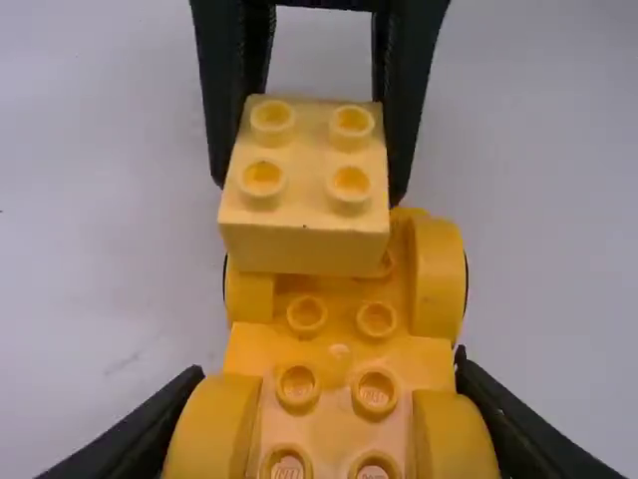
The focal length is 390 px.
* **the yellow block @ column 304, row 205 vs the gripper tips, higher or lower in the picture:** higher
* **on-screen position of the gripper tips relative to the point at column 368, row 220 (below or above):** below
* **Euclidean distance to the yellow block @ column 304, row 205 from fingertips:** 4.7 centimeters
